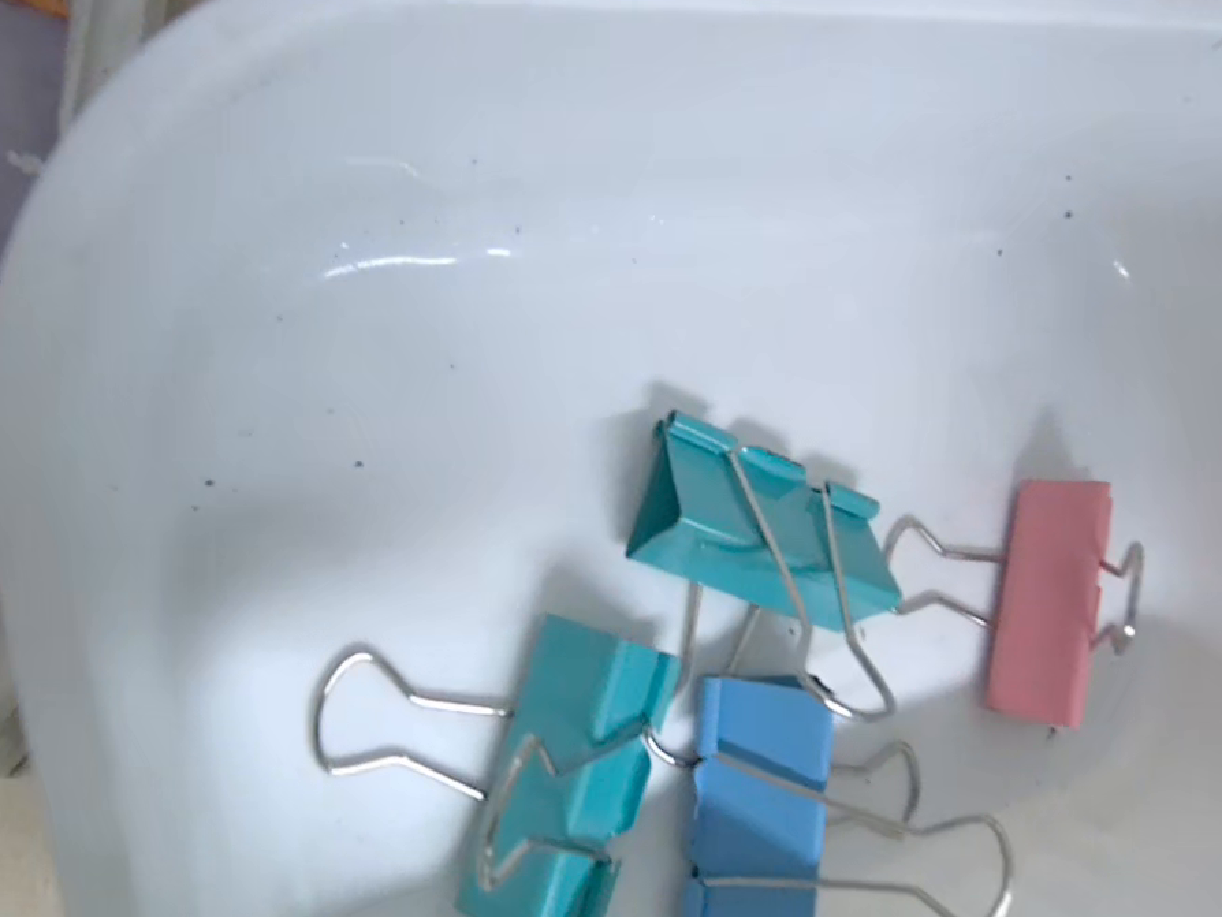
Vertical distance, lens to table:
16 cm.
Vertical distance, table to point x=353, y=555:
0 cm.
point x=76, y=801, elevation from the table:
7 cm.
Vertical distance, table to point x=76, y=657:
7 cm.
